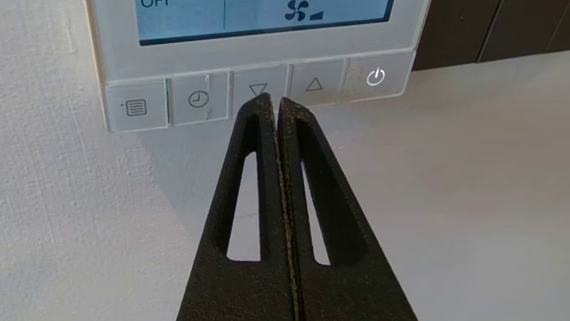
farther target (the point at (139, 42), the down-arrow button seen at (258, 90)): down-arrow button seen at (258, 90)
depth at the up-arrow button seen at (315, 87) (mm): 140
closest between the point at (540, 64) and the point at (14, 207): point at (14, 207)
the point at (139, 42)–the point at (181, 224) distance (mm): 89
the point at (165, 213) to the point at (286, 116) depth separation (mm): 59
